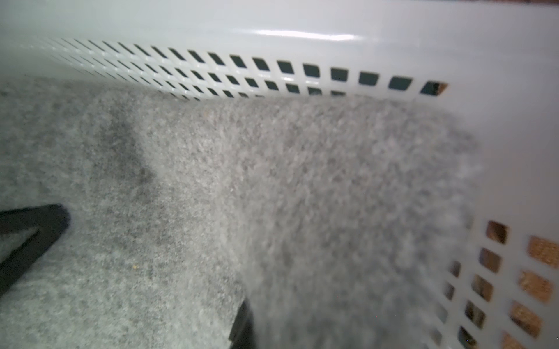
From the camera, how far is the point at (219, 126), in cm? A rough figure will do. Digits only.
11
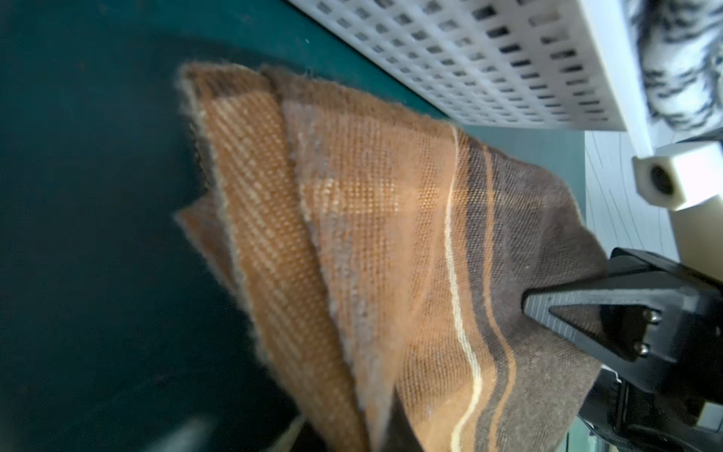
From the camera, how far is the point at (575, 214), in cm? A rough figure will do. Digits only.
18
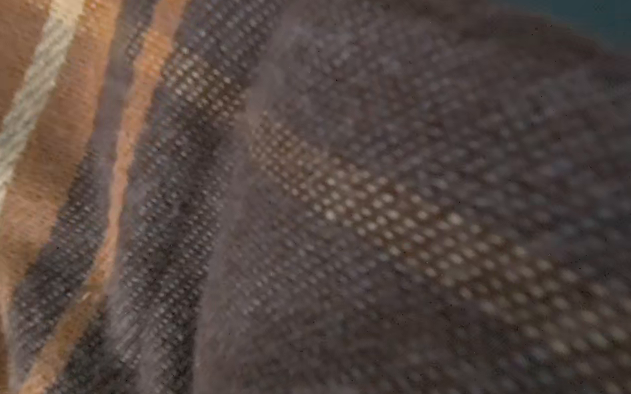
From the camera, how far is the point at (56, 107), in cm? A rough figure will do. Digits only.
8
